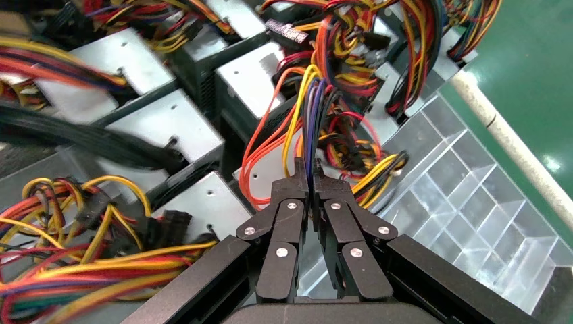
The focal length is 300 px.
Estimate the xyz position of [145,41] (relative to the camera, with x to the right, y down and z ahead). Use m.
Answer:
(-0.127, -0.110, 0.260)

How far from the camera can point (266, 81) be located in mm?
276

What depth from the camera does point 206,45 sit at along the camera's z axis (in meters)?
0.263

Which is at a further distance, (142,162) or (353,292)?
(142,162)

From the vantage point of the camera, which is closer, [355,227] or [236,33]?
[355,227]

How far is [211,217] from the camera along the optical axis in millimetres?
237

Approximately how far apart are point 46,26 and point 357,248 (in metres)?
0.277

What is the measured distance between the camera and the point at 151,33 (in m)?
0.261

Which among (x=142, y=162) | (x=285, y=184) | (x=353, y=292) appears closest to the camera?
(x=353, y=292)

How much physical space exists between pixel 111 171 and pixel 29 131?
59mm

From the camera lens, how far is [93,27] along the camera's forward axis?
0.243 m

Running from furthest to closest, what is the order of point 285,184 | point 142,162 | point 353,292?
point 142,162 > point 285,184 > point 353,292

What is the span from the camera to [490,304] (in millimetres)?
72

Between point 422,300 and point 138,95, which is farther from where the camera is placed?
point 138,95

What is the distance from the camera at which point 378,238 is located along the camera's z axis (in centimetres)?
9.9

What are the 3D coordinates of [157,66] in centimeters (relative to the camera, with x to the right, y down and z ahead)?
(-11.0, -8.3, 24.7)

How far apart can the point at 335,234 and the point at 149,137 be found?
189 mm

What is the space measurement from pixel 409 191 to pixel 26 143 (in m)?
0.462

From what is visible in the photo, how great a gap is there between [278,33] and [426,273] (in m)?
0.253

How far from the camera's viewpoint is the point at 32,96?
24.1cm

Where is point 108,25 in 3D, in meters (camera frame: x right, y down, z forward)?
(-0.153, -0.119, 0.247)

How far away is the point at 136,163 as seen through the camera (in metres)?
0.203
